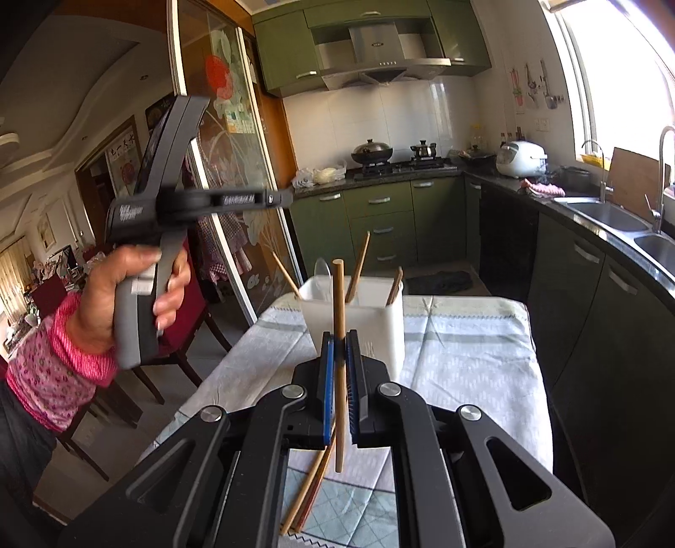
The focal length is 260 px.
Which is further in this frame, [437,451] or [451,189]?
[451,189]

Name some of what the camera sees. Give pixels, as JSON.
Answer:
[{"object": "red chair", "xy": [186, 304]}, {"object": "holder", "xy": [352, 325]}]

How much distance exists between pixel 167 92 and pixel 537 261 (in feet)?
10.902

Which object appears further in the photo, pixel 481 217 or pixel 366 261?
pixel 366 261

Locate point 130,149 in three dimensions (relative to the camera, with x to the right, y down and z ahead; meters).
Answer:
(-2.406, -1.519, 2.058)

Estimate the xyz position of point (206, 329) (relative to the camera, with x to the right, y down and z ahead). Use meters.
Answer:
(-1.036, 0.412, 1.891)

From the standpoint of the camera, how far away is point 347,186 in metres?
1.681

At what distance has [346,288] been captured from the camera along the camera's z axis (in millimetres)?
381

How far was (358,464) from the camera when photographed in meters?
0.270

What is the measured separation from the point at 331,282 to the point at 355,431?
1.069ft

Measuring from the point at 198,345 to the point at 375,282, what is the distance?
182.8cm

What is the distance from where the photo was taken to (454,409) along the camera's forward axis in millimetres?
306

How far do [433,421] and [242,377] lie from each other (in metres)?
0.460

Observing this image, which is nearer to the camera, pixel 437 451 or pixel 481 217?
pixel 437 451

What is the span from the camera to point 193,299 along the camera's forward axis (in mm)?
1245

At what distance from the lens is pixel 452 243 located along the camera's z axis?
71.35 inches

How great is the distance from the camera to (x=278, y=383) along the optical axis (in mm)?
424

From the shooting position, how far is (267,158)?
1526 mm
